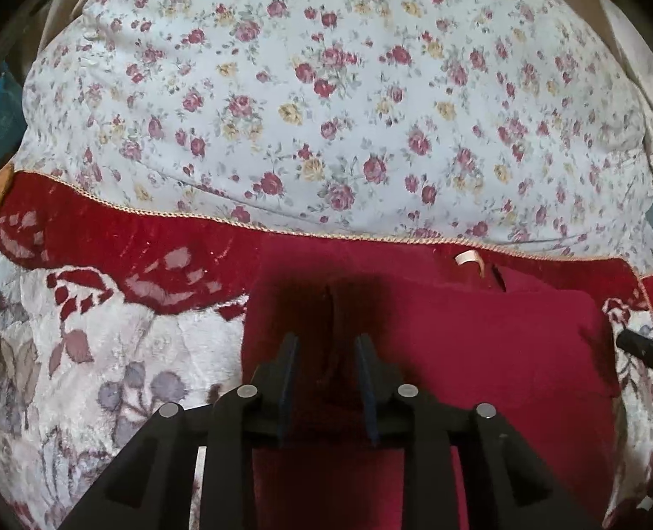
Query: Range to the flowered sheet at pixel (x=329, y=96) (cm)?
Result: 23.1 cm
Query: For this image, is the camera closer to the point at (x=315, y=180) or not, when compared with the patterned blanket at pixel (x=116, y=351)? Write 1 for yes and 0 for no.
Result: 0
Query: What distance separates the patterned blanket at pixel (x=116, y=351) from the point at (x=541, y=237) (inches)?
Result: 20.1 in
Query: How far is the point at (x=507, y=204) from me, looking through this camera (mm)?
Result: 273 mm
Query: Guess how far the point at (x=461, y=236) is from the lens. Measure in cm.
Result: 29.9 cm
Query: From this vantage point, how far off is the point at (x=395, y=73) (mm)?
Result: 221 mm
